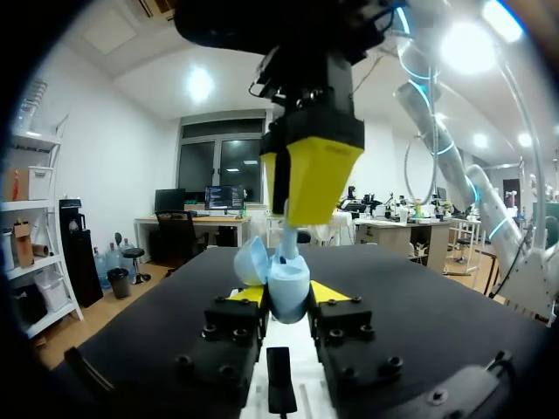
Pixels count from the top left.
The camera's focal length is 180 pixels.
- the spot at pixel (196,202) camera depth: 2.68 meters
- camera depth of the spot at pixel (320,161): 0.06 meters
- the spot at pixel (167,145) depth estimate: 2.52 meters
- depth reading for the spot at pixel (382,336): 0.18 meters
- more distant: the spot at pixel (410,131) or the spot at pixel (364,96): the spot at pixel (410,131)
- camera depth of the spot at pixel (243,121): 2.78 meters
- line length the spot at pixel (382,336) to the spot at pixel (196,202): 2.99 meters
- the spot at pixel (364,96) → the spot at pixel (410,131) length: 1.29 meters
